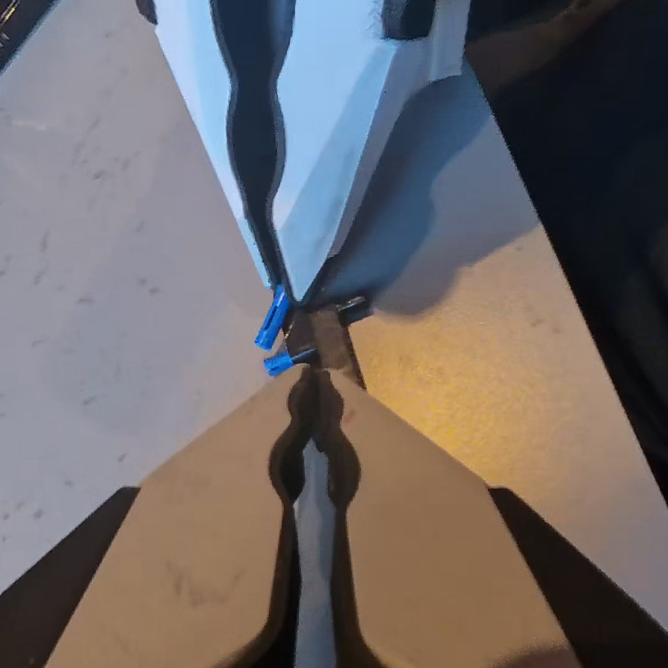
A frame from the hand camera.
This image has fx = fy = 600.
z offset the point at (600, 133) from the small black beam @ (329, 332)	10.5cm
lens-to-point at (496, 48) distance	32.0cm
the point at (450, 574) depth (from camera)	7.6cm
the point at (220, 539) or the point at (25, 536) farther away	the point at (25, 536)
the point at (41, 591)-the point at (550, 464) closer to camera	the point at (41, 591)
